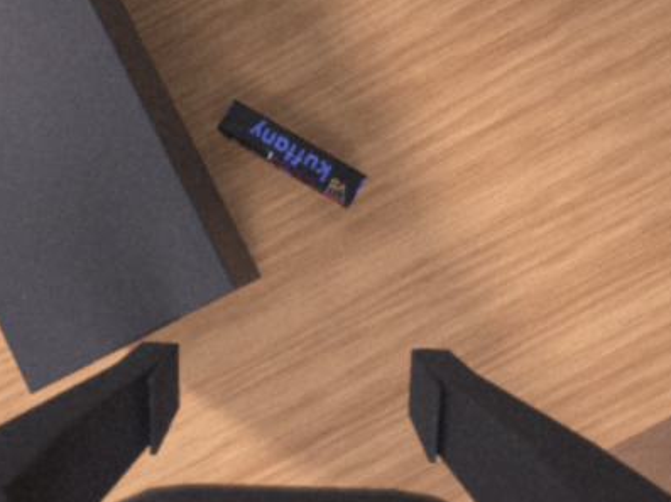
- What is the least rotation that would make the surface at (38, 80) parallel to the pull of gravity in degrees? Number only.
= 90
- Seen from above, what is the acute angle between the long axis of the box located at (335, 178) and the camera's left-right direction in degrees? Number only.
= 31
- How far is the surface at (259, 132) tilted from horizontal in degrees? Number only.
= 0
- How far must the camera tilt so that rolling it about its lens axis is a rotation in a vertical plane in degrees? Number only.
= 87
